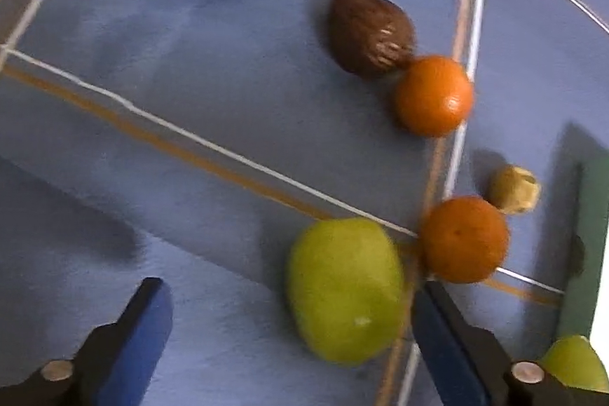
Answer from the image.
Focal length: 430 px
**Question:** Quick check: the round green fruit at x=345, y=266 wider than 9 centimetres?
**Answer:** No

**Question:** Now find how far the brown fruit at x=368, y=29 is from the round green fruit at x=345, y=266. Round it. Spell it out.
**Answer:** Nine centimetres

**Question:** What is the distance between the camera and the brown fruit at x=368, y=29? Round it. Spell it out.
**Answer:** Seventeen centimetres

